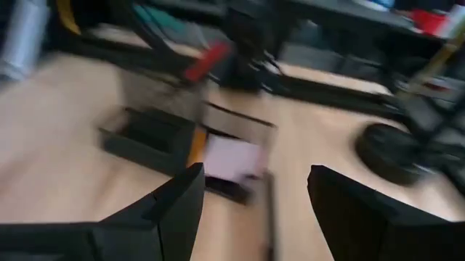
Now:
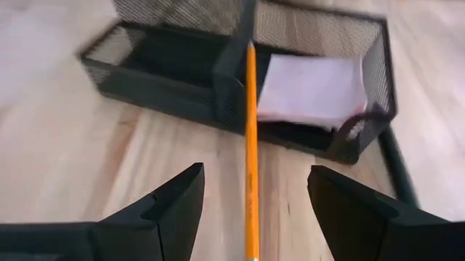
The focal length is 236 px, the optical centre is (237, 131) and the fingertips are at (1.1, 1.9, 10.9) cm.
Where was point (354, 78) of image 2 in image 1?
[259, 154]
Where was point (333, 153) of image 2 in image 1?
[240, 198]
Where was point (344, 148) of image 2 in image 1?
[248, 195]
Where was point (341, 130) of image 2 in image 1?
[247, 184]
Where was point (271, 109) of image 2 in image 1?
[209, 168]
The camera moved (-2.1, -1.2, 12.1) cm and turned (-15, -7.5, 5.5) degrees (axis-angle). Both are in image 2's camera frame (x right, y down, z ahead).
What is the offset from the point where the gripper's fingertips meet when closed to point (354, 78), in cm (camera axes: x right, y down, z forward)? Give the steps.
Same point in image 1: (259, 154)
Lens distortion: small
Corrected for the turn = (259, 154) rotated by (15, 7.5, -5.5) degrees = (290, 88)
Disparity in x = 290 - 354 = -64 px
Pixels from centre = 290 - 237 = 53 px
Depth = (focal length * move right - pixels from centre * move ahead) / disparity = (236 * (-2.1) - 53 * 12.1) / (-64) = (-495.6 - 641.3) / (-64) = -1136.9 / (-64) = 17.8 cm
Right of the camera = (x - centre x) * depth / focal length = (354 - 237) * 17.8 / 236 = 8.8 cm
Down from the camera = (y - centre y) * depth / focal length = (78 - 131) * 17.8 / 236 = -4.0 cm
From the fingertips = (right, down, depth) - fingertips = (8.8, -4.0, 17.8) - (1.1, 1.9, 10.9) = (7.7, -5.9, 6.9) cm
Between the fingers? no
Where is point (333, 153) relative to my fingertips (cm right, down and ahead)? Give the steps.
Same point in image 1: (240, 198)
Lens distortion: small
Corrected for the turn = (240, 198) rotated by (15, 7.5, -5.5) degrees = (274, 133)
Disparity in x = 274 - 333 = -59 px
Pixels from centre = 274 - 237 = 37 px
Depth = (focal length * move right - pixels from centre * move ahead) / disparity = (236 * (-2.1) - 37 * 12.1) / (-59) = (-495.6 - 447.7) / (-59) = -943.3 / (-59) = 16.0 cm
Right of the camera = (x - centre x) * depth / focal length = (333 - 237) * 16.0 / 236 = 6.5 cm
Down from the camera = (y - centre y) * depth / focal length = (153 - 131) * 16.0 / 236 = 1.5 cm
From the fingertips = (right, down, depth) - fingertips = (6.5, 1.5, 16.0) - (1.1, 1.9, 10.9) = (5.4, -0.4, 5.1) cm
Between the fingers? no
